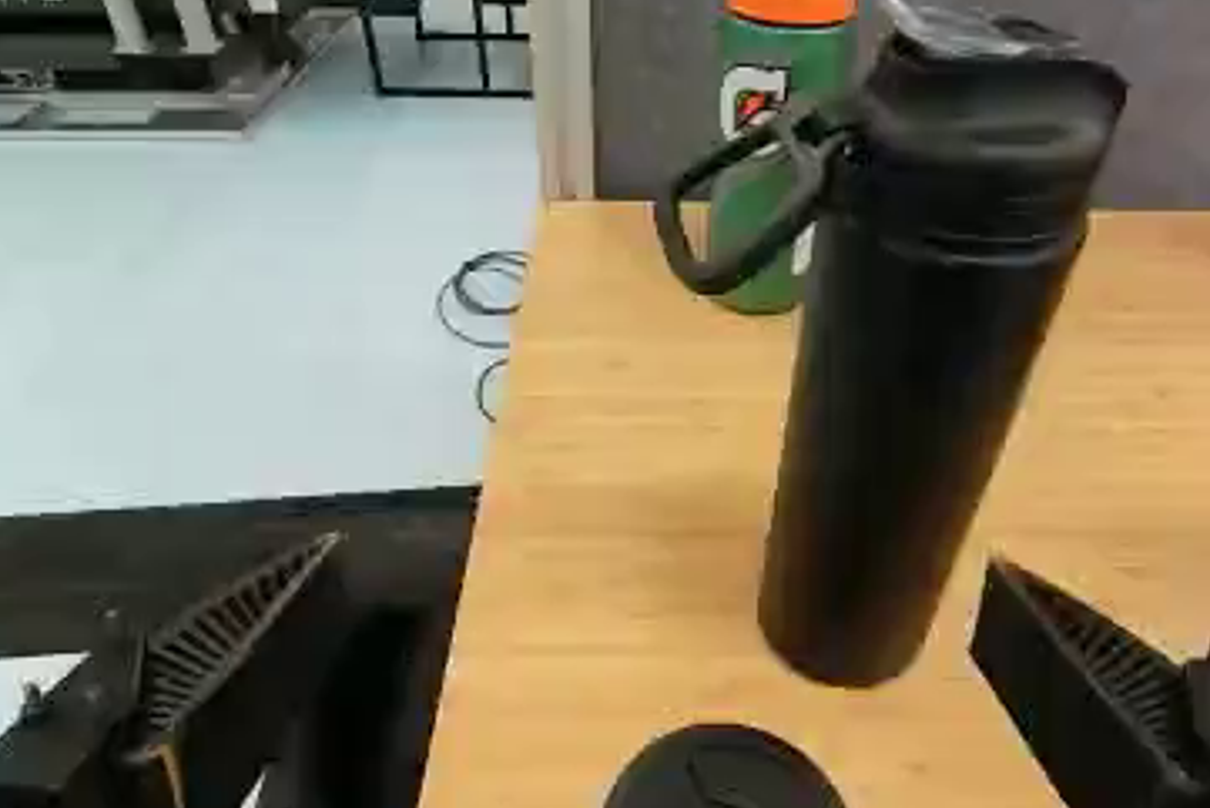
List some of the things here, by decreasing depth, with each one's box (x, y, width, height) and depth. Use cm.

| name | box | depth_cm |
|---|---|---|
| black water bottle | [657, 3, 469, 684] | 19.3 |
| black round lid | [831, 34, 295, 207] | 18.8 |

